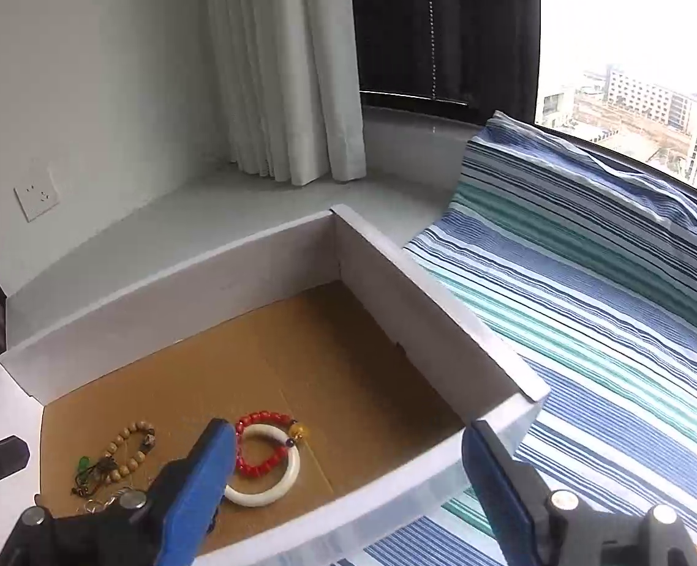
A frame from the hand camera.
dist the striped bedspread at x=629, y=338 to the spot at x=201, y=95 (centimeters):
95.9
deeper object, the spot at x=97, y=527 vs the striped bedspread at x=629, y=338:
striped bedspread at x=629, y=338
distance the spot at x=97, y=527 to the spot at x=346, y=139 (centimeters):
71.4
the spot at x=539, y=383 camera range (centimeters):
22.6
